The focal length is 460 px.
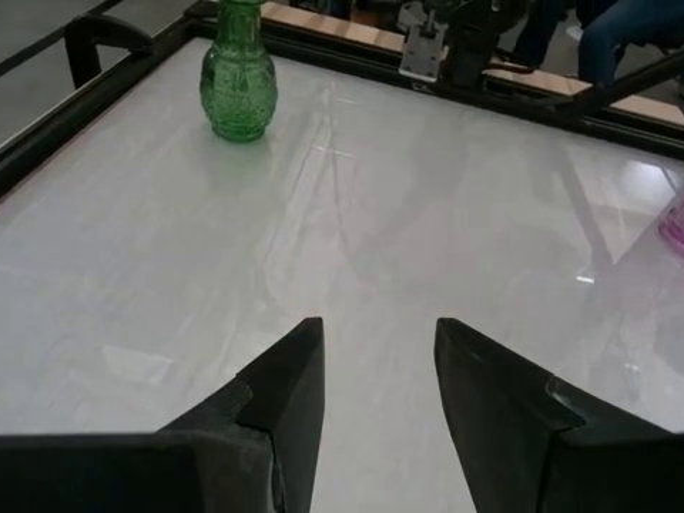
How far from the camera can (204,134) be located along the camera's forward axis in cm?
46.6

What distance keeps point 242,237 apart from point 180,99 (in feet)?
0.729

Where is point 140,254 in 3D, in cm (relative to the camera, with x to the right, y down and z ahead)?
(-15.3, -0.2, 34.8)

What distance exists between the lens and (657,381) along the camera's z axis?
0.348 meters

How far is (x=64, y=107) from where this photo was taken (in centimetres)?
43.4

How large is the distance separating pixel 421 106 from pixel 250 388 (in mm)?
566

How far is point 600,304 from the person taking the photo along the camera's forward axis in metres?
0.395

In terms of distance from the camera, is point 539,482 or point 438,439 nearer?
point 539,482

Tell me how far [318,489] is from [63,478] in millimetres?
248

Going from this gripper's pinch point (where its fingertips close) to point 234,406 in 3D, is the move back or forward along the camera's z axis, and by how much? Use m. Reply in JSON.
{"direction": "back", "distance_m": 0.045}

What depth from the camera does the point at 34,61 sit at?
2109 millimetres

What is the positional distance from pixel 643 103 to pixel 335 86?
474mm

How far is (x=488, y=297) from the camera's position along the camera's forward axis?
0.378 m

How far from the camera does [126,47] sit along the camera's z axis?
1.709 ft

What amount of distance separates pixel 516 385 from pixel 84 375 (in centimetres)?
28.1

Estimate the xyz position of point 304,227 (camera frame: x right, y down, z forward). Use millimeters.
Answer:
(-33, -25, 398)

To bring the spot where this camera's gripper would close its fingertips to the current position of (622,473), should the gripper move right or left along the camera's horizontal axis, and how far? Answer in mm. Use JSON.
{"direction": "right", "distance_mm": 19}

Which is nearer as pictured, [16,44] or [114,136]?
[114,136]

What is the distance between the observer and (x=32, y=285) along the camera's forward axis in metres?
0.313

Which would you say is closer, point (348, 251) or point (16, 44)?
point (348, 251)

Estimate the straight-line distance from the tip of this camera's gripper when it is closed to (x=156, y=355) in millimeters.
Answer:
229

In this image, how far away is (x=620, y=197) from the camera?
0.516 m

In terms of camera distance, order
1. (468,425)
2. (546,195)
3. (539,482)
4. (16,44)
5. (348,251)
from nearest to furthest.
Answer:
(539,482) → (468,425) → (348,251) → (546,195) → (16,44)

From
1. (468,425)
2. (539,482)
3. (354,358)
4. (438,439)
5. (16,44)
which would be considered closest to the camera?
(539,482)

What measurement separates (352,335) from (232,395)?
26.6 centimetres

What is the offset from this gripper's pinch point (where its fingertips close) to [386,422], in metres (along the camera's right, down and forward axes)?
(0.019, 0.084, 0.180)

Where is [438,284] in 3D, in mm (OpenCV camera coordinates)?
(78, 23, 379)
